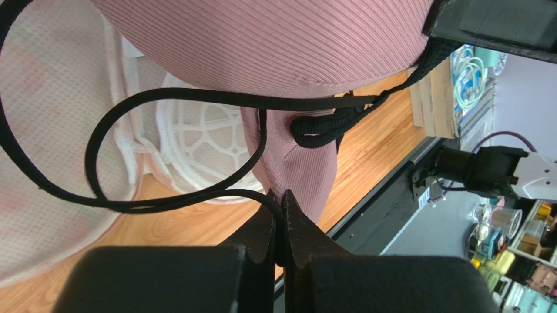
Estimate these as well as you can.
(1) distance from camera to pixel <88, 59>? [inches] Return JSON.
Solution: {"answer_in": 7.7}
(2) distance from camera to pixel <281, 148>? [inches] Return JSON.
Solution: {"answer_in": 5.7}
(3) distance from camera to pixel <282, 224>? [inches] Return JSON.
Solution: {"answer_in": 3.9}
